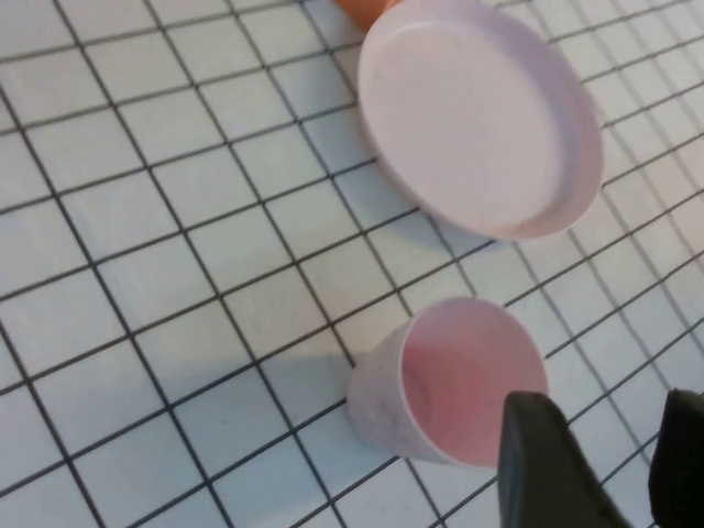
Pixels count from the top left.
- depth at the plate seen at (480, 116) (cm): 47.0
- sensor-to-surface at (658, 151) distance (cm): 53.9
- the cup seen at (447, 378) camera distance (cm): 35.5
